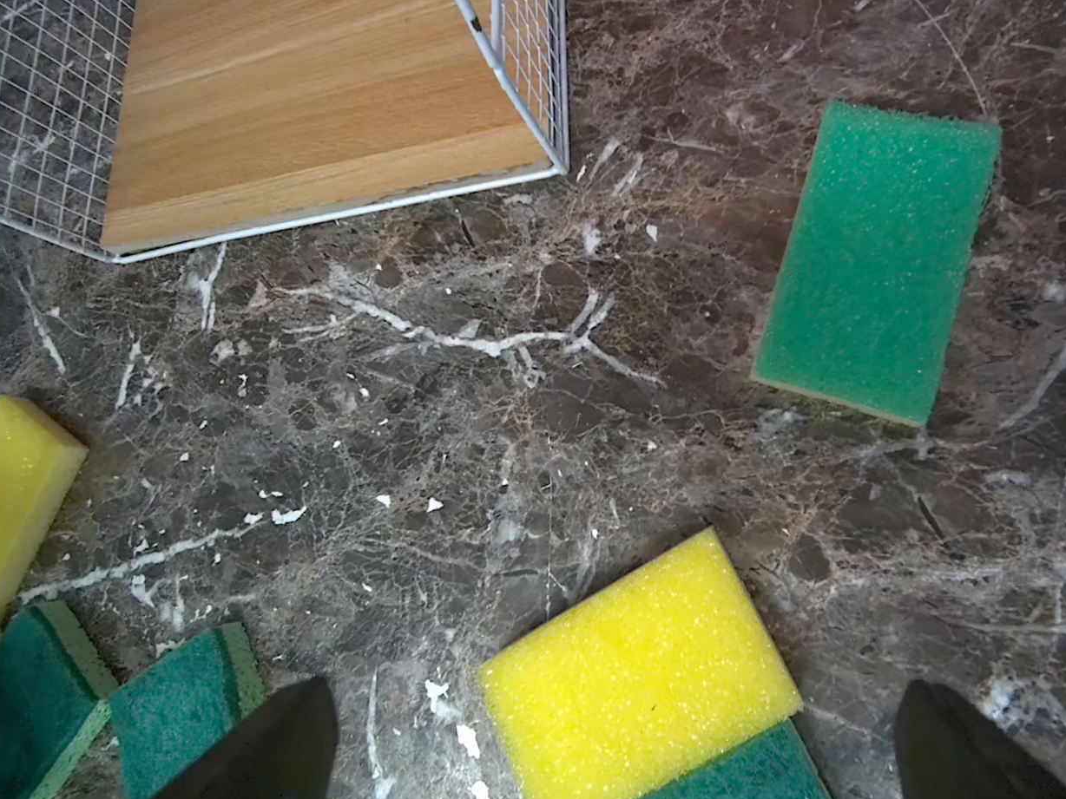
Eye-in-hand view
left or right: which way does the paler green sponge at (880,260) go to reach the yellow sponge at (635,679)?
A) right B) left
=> B) left
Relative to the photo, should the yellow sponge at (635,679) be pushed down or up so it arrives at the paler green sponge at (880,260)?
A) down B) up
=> B) up
